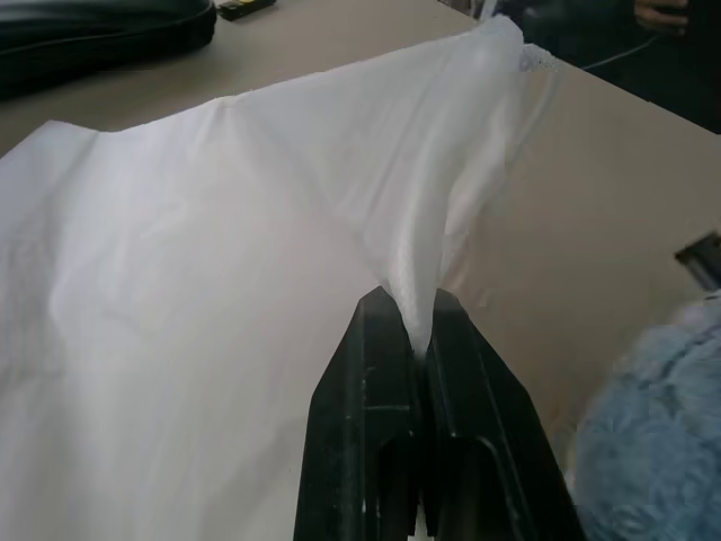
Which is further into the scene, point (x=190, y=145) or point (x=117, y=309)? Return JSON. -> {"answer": "point (x=190, y=145)"}
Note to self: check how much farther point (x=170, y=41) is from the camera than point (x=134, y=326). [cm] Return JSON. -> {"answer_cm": 12.4}
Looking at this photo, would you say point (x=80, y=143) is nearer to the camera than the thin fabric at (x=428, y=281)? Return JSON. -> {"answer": false}
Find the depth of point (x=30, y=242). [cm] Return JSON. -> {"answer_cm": 18.3}
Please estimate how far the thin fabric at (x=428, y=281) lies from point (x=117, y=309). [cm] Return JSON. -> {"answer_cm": 14.4}
